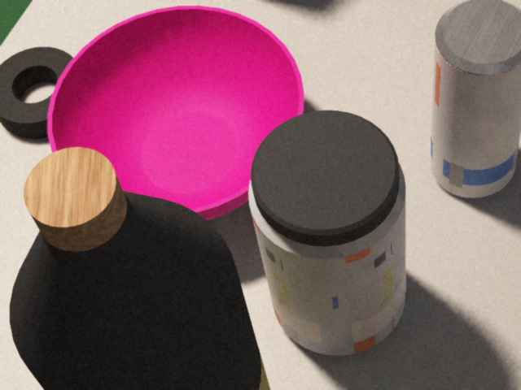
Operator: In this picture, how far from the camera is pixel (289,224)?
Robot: It's roughly 53 centimeters from the lens.
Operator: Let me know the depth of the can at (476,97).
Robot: The camera is 60 centimeters from the can at (476,97).
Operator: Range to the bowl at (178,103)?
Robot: It's roughly 75 centimeters from the lens.
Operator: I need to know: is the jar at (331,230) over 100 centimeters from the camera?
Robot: no
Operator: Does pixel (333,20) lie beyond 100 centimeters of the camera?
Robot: no
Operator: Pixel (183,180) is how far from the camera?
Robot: Maybe 71 centimeters.
